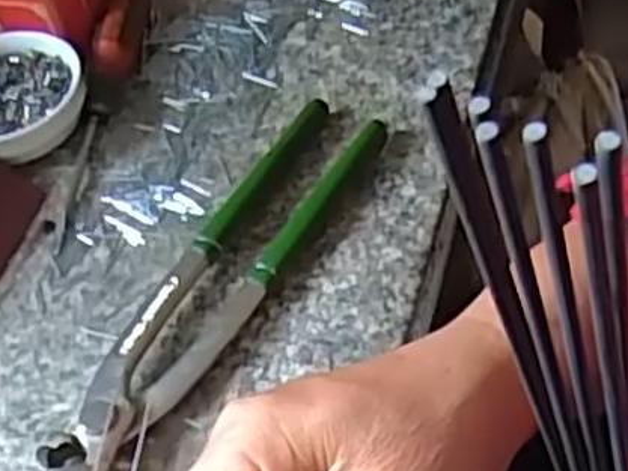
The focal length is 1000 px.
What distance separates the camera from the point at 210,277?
0.409m

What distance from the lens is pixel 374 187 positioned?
431mm

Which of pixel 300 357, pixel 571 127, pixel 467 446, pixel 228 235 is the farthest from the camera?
pixel 571 127

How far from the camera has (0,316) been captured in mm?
409

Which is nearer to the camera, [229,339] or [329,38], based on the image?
[229,339]

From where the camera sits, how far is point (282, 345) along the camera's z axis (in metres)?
0.384

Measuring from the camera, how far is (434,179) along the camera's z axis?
429 mm

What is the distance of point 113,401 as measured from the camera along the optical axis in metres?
0.359

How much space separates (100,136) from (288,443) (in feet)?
0.798

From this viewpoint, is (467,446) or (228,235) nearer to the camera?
(467,446)

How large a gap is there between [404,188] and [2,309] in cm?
17.3

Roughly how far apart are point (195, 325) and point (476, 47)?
196mm

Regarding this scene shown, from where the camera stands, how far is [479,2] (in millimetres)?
501

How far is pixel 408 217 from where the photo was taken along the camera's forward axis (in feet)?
1.370

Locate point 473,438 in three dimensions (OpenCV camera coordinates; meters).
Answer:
(0.043, 0.055, 0.271)

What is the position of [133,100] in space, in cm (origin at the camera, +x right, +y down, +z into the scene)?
(-8.7, -6.5, 48.4)

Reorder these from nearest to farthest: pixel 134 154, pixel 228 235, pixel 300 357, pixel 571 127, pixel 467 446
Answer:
pixel 467 446
pixel 300 357
pixel 228 235
pixel 134 154
pixel 571 127

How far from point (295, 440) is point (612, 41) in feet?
4.709

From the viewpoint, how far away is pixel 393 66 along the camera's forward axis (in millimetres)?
479

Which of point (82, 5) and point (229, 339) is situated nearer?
point (229, 339)

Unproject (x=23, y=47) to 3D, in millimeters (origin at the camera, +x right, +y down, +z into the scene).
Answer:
(-138, -89, 479)

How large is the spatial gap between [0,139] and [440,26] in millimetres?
215

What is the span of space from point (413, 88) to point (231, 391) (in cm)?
17.4
